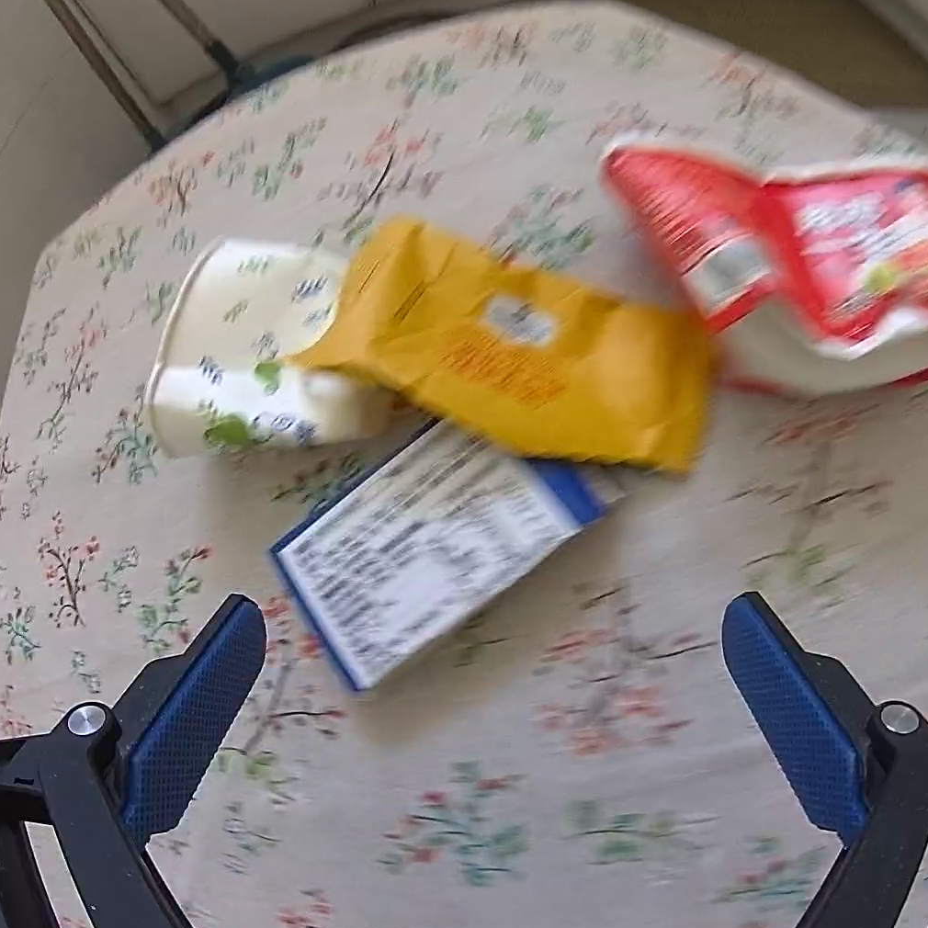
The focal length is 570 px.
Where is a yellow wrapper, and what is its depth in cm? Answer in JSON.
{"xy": [535, 360], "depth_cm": 18.5}
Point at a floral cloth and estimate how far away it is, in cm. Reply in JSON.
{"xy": [555, 830], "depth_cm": 15.0}
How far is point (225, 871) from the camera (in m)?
0.159
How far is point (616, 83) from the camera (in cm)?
24.3
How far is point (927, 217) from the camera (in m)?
0.141
